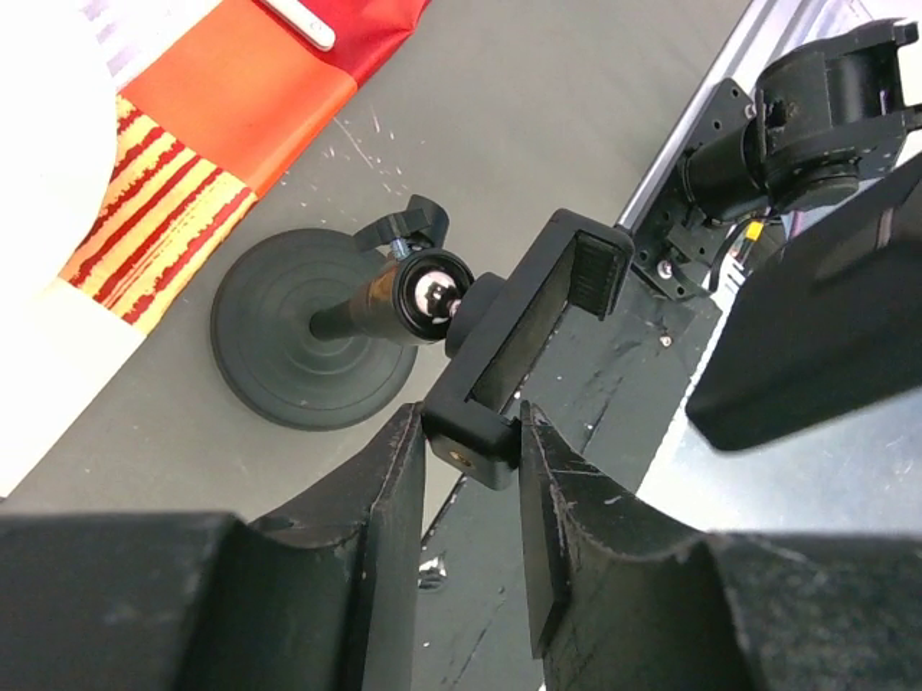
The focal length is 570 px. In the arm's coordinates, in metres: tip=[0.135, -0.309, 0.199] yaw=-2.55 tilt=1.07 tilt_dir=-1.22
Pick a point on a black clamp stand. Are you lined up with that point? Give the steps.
Black clamp stand: pixel (321, 320)
Where the gripper would land if lowered vertically: (471, 418)
Gap right in the picture ≈ -0.020 m
Gap up in the picture ≈ 0.054 m
Picture right, in the arm's axes = (cos(yaw), sin(yaw)) = (cos(-2.55), sin(-2.55)) = (-0.830, -0.558)
Picture up, in the arm's axes = (-sin(yaw), cos(yaw)) = (0.558, -0.830)
Move = gap right × picture right + gap up × picture up = -0.020 × (-0.830, -0.558) + 0.054 × (0.558, -0.830) = (0.047, -0.034) m
New position = tip + move = (0.135, -0.309) + (0.047, -0.034) = (0.182, -0.343) m
Distance to move = √(0.047² + (-0.034)²) = 0.058 m
Lined up (within 0.02 m)? 0.058 ≥ 0.02, so no
